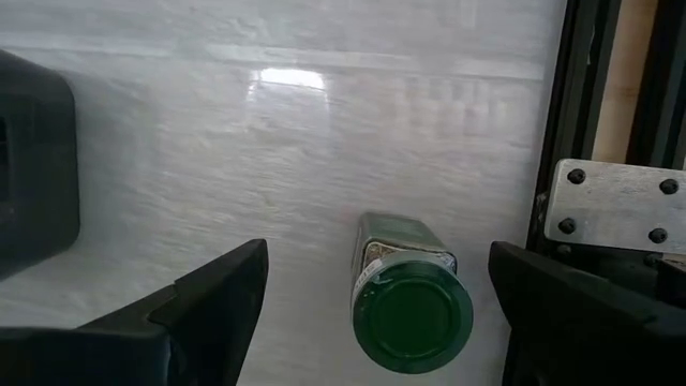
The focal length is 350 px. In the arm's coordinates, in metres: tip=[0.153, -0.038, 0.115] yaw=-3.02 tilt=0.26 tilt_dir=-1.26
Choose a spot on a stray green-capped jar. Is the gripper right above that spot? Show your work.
Stray green-capped jar: pixel (411, 303)
Where the gripper would land: (371, 202)
Gap right in the image ≈ 0.012 m
Gap up in the image ≈ -0.023 m
Image right, in the arm's axes = (cos(yaw), sin(yaw)) = (cos(-3.02), sin(-3.02)) = (-0.993, -0.121)
Image up, in the arm's axes = (-sin(yaw), cos(yaw)) = (0.121, -0.993)
Move = gap right · image right + gap up · image up = 0.012 · (-0.993, -0.121) + (-0.023) · (0.121, -0.993) = (-0.015, 0.021) m
Goal = tip + move = (0.153, -0.038) + (-0.015, 0.021) = (0.138, -0.017) m
Length of the move = √((-0.015)² + 0.021²) = 0.026 m
Lined up (within 0.02 m)? 0.026 ≥ 0.02, so no
